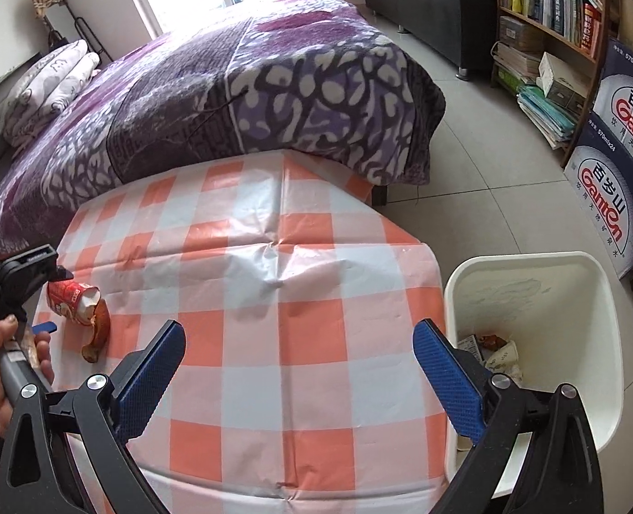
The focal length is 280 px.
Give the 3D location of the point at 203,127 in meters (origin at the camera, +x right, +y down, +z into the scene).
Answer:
(-0.174, -0.201, 0.377)

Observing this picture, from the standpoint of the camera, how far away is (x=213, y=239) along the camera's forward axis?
29.4 cm

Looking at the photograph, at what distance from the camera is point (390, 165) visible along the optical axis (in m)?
0.395

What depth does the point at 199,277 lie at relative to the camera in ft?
0.899

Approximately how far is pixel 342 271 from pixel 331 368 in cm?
8.8

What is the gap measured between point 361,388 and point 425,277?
11.4 centimetres

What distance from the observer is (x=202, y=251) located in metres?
0.286

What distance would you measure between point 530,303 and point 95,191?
0.798m

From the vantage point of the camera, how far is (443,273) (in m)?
0.507

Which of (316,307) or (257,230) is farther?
(257,230)

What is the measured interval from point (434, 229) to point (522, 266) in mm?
340

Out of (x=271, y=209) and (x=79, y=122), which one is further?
(x=79, y=122)

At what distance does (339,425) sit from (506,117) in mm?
1017

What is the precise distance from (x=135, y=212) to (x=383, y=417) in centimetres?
40.8

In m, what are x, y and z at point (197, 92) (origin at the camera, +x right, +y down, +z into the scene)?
(-0.184, -0.257, 0.355)

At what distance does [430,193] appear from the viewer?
609mm

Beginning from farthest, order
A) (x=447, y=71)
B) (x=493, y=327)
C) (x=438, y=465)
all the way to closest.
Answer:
(x=447, y=71)
(x=493, y=327)
(x=438, y=465)

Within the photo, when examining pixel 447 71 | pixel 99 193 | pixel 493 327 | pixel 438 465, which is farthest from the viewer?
pixel 447 71

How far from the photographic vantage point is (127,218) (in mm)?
349

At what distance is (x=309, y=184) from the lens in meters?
0.336

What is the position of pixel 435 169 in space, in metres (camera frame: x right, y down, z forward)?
(0.304, -0.218, 0.643)

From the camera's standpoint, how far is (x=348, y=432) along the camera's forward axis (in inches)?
7.36

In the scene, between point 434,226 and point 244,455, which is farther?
point 434,226
